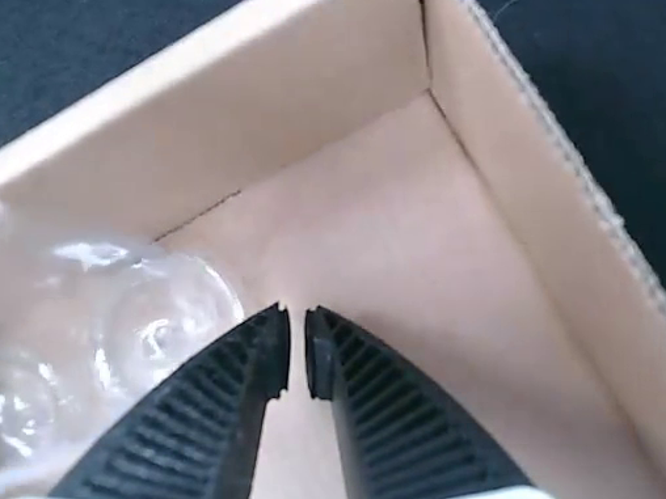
<question>Distance of the spot at pixel (434, 269) from the lens?
A) 0.093 m B) 0.132 m</question>
<answer>B) 0.132 m</answer>
<question>Distance of the spot at pixel (8, 32) from the lens?
A) 0.084 m B) 0.162 m</question>
<answer>B) 0.162 m</answer>
<question>Distance of the spot at pixel (519, 199) from the lens?
A) 0.325 m B) 0.191 m C) 0.112 m</question>
<answer>C) 0.112 m</answer>
<question>Distance of the spot at pixel (599, 419) from the lens?
A) 0.065 m B) 0.122 m</question>
<answer>B) 0.122 m</answer>
<question>Distance of the spot at pixel (26, 385) from the lens?
A) 0.149 m B) 0.286 m</question>
<answer>A) 0.149 m</answer>
<question>Distance of the spot at pixel (489, 292) from the lens?
A) 0.070 m B) 0.129 m</question>
<answer>B) 0.129 m</answer>
<question>How far away from the viewer does the spot at pixel (622, 465) sit?
A) 0.120 m B) 0.211 m C) 0.039 m D) 0.068 m</question>
<answer>A) 0.120 m</answer>
